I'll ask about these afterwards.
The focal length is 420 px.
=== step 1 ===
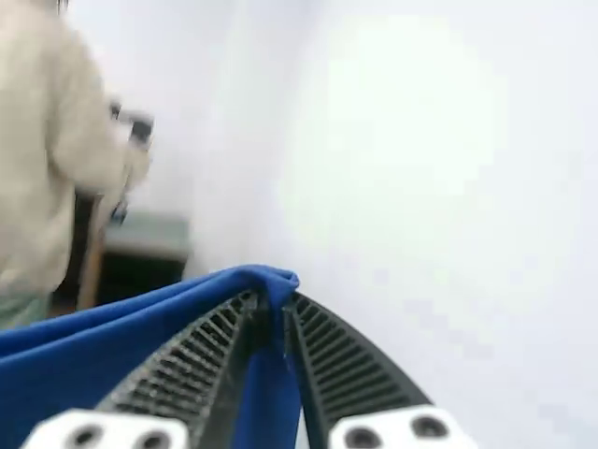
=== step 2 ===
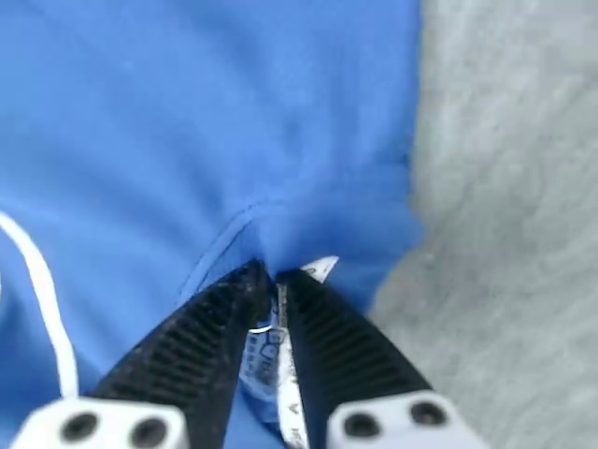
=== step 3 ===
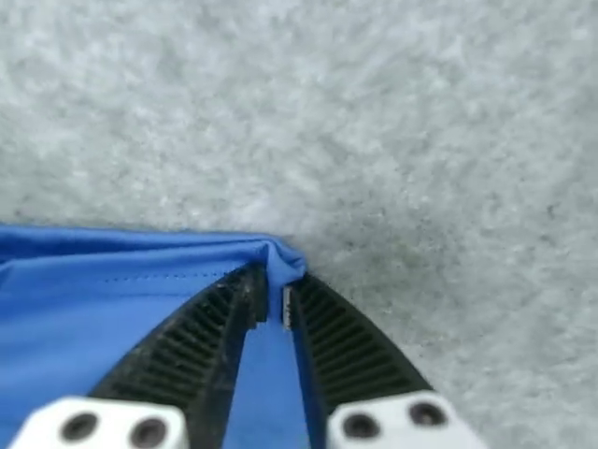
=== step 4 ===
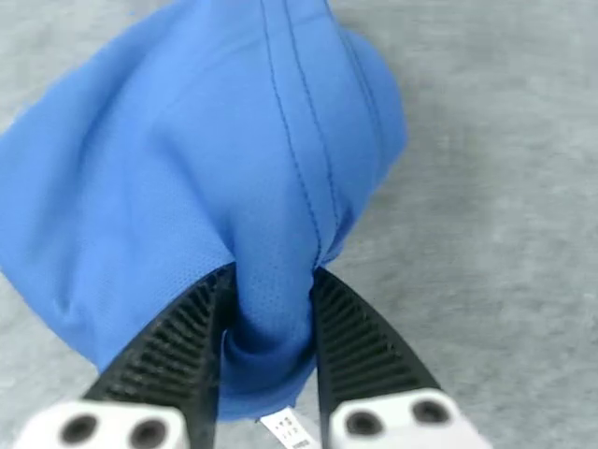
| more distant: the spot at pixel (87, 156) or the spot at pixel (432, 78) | spot at pixel (432, 78) |
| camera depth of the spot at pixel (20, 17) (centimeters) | 17.4 |
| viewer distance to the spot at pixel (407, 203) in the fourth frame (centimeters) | 19.1 |
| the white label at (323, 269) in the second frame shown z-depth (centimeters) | 11.3 |
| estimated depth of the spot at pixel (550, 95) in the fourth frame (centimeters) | 18.7 |
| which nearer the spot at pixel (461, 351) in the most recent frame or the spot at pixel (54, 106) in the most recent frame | spot at pixel (54, 106) in the most recent frame |
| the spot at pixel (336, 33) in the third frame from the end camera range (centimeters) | 8.7 |
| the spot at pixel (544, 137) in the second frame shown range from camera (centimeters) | 9.4 |
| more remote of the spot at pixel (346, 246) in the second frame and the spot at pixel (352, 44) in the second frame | spot at pixel (346, 246) in the second frame |
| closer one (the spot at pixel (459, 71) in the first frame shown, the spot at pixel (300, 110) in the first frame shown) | spot at pixel (459, 71) in the first frame shown |
